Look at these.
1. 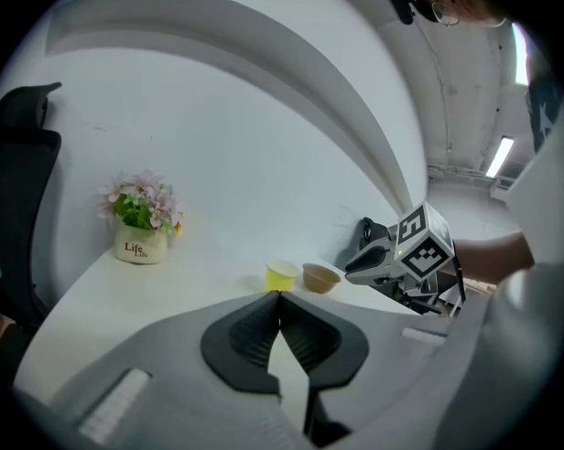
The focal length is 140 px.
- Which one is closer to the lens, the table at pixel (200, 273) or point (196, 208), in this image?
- The table at pixel (200, 273).
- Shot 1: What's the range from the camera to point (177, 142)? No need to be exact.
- 284 millimeters.
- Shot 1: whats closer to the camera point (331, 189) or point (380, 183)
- Point (331, 189).
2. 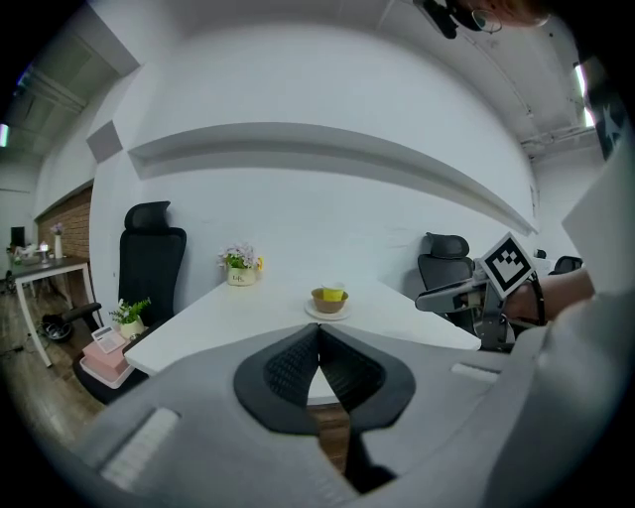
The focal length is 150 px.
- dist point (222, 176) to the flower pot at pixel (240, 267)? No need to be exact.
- 497 millimeters.
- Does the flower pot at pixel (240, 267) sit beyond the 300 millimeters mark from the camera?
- Yes.
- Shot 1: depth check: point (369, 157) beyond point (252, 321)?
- Yes.
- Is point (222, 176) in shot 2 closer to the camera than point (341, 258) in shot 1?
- Yes.
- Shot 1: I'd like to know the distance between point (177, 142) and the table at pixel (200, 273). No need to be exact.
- 351 millimeters.
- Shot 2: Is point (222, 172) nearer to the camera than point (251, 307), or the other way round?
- Point (251, 307).
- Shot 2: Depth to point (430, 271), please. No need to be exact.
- 700 millimeters.
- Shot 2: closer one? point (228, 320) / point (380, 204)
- Point (228, 320).
